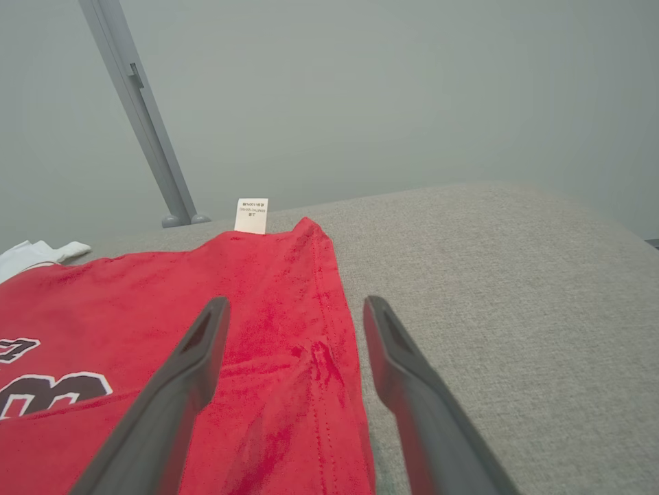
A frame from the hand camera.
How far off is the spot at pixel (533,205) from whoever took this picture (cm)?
31.8 cm

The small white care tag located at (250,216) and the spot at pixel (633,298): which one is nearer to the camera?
the spot at pixel (633,298)

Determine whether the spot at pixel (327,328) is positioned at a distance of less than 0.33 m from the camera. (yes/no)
yes

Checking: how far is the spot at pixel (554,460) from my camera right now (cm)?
13.7 cm

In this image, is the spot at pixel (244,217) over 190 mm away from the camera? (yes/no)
yes

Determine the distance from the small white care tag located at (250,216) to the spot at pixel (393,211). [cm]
13.7 cm

